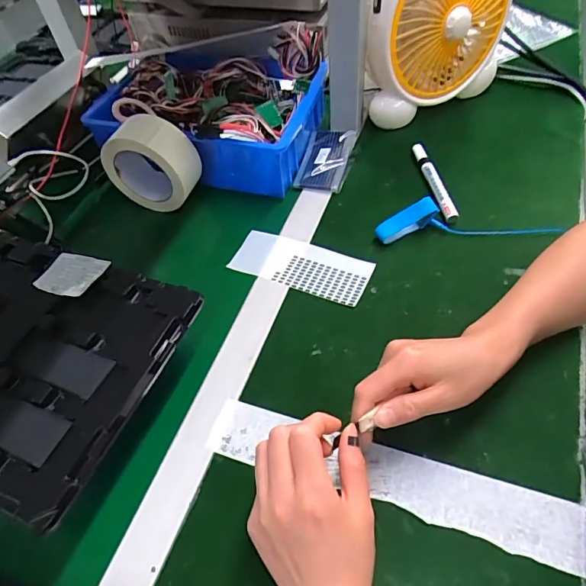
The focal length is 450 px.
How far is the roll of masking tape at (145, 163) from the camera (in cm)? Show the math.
Edges: (114, 132), (187, 198)
Real size ≈ 12.5 cm
Apparent size = √((187 − 114)² + (198 − 132)²) = 98 px
Depth = focal length × real size / apparent size = 450 × 12.5 / 98 = 57.4 cm
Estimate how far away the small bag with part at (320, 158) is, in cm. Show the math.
Edges: (333, 130), (315, 190)
Real size ≈ 8.5 cm
Apparent size = √((333 − 315)² + (190 − 130)²) = 63 px
Depth = focal length × real size / apparent size = 450 × 8.5 / 63 = 60.7 cm
